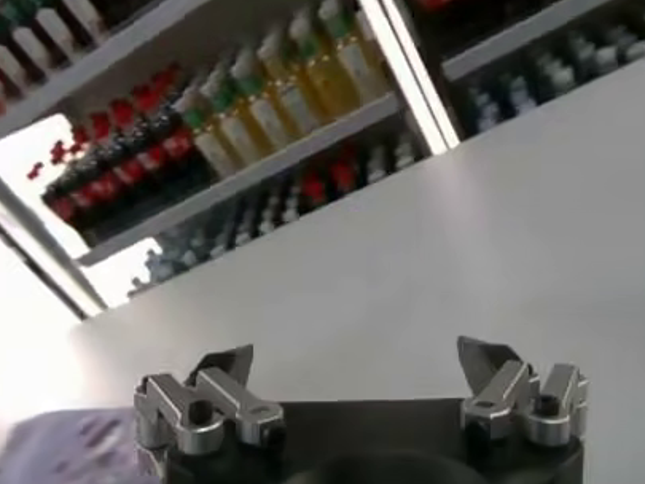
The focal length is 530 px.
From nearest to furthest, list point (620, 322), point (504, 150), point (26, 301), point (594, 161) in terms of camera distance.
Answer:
point (620, 322) < point (594, 161) < point (504, 150) < point (26, 301)

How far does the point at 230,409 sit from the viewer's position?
17.3 cm

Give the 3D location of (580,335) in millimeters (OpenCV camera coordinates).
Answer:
(142, 51, 285)

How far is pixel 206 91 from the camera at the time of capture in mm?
1103

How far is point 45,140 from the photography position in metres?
1.64

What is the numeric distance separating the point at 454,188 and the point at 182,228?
3.812 feet

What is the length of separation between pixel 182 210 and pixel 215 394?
1087mm

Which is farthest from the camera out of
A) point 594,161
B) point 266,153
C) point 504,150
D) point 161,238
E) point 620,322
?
point 161,238

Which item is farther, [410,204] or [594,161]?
[410,204]

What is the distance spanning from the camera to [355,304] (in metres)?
0.42

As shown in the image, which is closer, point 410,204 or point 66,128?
point 410,204

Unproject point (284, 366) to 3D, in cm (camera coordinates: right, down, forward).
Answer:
(-2.9, 9.7, 41.1)

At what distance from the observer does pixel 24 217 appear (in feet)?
6.89

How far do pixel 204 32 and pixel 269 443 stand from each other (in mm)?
1377

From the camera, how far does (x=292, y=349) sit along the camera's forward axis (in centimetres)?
42.4

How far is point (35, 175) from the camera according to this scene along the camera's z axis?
4.202ft

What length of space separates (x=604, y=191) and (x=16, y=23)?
1.20 metres

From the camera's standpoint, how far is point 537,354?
29.1cm

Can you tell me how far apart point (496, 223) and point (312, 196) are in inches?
31.26

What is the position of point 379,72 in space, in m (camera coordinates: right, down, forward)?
(0.113, -0.333, 1.032)

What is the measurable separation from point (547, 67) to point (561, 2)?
0.528 ft

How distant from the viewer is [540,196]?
40.1 centimetres

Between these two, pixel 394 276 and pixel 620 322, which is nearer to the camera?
pixel 620 322
